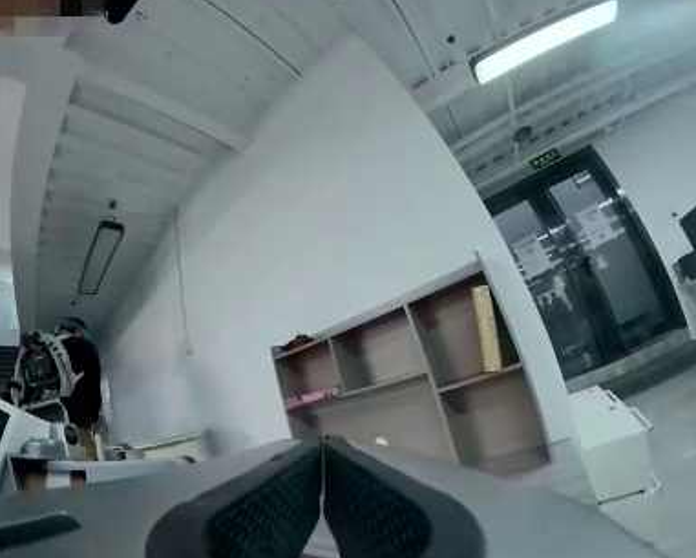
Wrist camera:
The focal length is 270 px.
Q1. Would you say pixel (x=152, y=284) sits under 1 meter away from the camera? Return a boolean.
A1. false

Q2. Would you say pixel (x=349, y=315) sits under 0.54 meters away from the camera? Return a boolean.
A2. false

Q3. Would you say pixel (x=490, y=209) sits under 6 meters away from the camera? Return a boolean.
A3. true

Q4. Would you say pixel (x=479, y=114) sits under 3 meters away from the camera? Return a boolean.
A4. true

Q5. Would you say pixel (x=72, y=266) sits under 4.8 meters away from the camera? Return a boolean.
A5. true

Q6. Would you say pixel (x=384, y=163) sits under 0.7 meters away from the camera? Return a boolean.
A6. false

